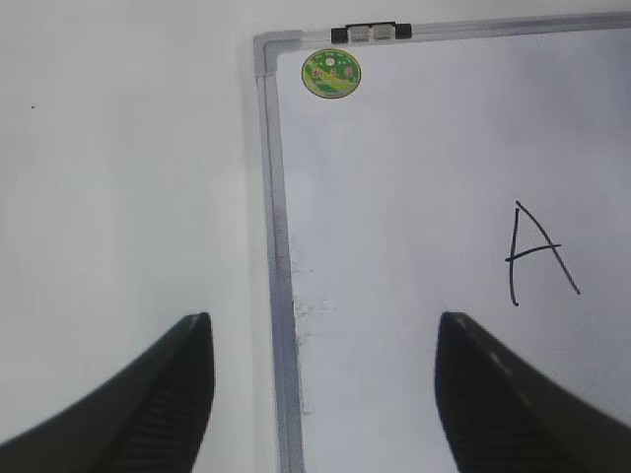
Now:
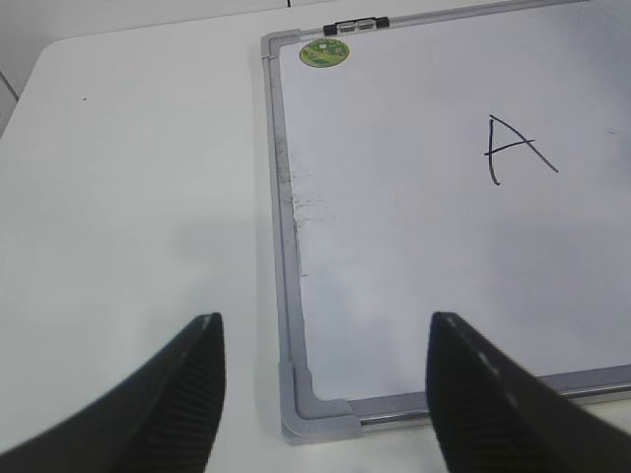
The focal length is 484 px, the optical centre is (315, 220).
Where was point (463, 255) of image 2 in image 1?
hidden
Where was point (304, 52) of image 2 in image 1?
[306, 69]
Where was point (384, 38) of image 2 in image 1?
[402, 58]
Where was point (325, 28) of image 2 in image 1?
[334, 31]
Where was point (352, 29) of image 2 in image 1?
[366, 37]
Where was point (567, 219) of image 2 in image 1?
[581, 360]
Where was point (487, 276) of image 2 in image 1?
hidden
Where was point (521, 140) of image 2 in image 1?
[546, 243]
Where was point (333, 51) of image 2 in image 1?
[342, 72]
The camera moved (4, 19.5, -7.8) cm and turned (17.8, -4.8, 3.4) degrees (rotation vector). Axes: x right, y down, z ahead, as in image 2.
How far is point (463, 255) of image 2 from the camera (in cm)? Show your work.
Match in image 1: hidden, so can't triangulate
Depth ≈ 36.2 cm
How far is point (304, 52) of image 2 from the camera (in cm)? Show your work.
Match in image 1: (306, 69)
Lens distortion: small
With the camera's turn undone = (306, 69) rotated by (-17.8, 4.8, -3.4) degrees = (342, 223)
Parallax in y = 223 − 52 = 171 px
Pixels from centre = 223 − 220 = 3 px
Depth = (focal length × move down − pixels from centre × move ahead) / parallax = (484 × 19.5 − 3 × (-7.8)) / 171 = (9438 − (-23.4)) / 171 = 9461.4 / 171 = 55.3 cm
